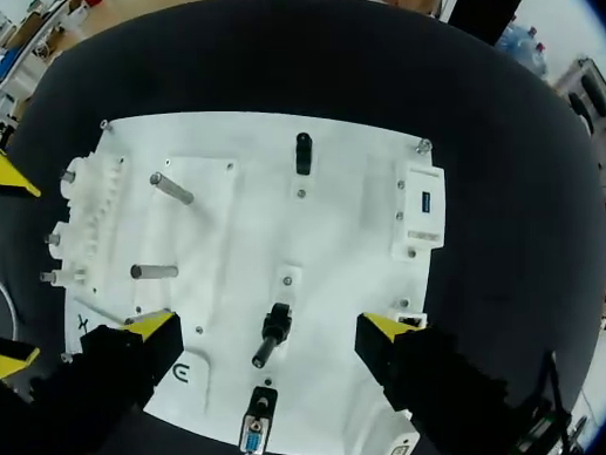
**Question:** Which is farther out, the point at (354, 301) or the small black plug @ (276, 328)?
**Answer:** the point at (354, 301)

